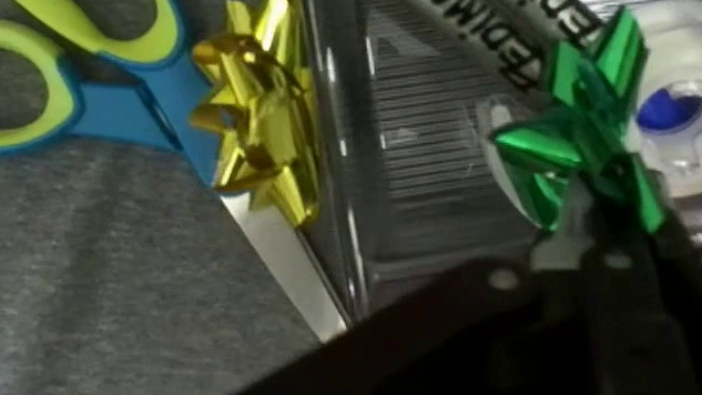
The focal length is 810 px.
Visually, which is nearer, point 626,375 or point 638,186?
point 626,375

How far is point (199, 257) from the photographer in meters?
0.28

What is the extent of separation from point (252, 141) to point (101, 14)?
106 mm

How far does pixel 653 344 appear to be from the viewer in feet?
0.31

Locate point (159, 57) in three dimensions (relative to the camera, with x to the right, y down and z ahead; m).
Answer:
(-0.057, -0.043, 0.255)

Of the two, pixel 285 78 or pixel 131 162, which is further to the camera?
pixel 131 162

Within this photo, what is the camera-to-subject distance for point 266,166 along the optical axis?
0.613 feet

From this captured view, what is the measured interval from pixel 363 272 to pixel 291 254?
0.177 feet

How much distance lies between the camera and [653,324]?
99mm

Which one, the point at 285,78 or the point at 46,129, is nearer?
the point at 285,78

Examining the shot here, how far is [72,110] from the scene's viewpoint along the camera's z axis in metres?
0.26

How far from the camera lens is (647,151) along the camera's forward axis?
0.21 m

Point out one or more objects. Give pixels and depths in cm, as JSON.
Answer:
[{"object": "gold bow", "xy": [263, 108], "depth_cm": 18.4}, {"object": "shiny green bow", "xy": [585, 114], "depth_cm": 15.8}]

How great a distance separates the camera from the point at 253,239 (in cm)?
26.8

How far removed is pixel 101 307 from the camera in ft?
0.92

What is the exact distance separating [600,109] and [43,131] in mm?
175

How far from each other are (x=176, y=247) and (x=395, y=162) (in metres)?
0.08

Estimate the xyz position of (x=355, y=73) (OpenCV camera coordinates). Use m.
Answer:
(0.002, -0.039, 0.259)
